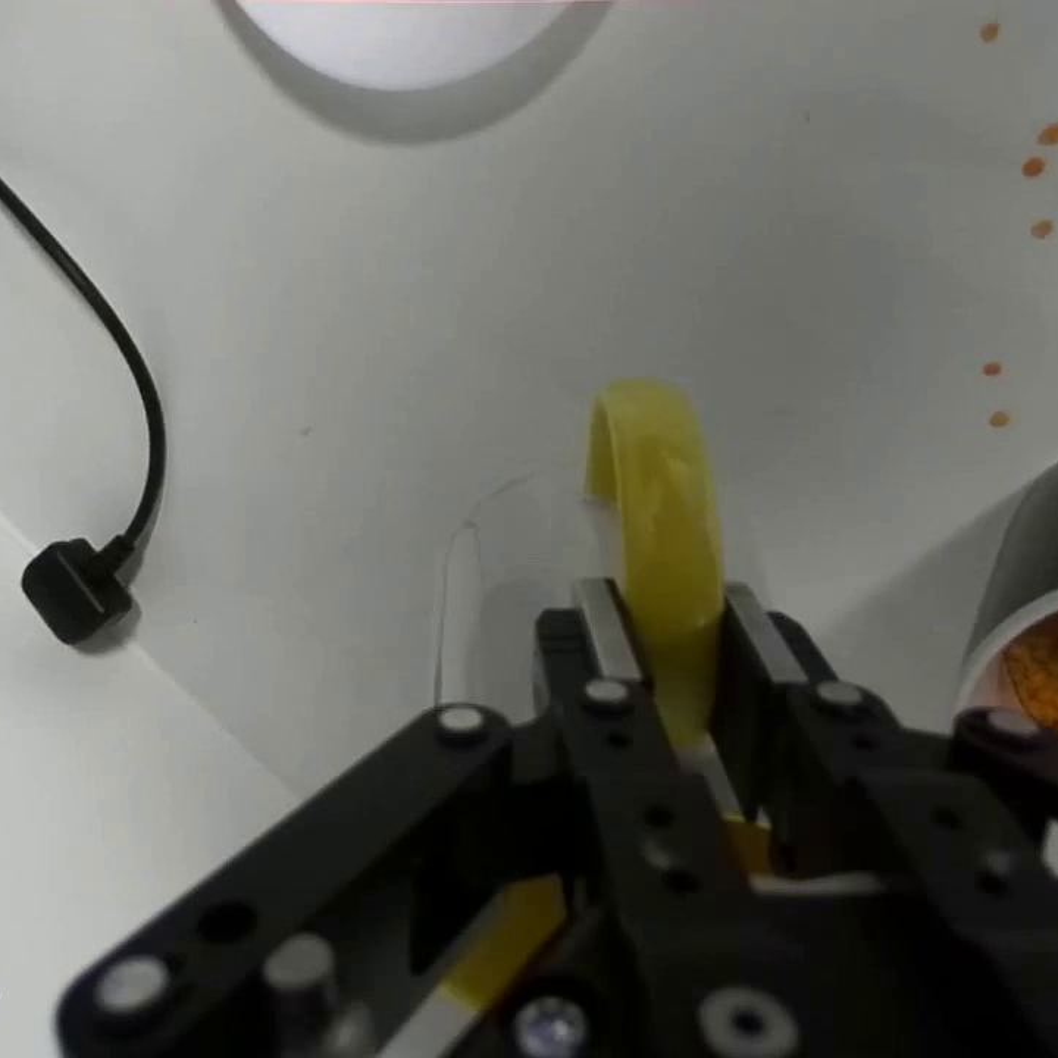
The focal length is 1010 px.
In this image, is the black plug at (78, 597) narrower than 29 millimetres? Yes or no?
no

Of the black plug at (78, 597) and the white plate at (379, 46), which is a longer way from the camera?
the black plug

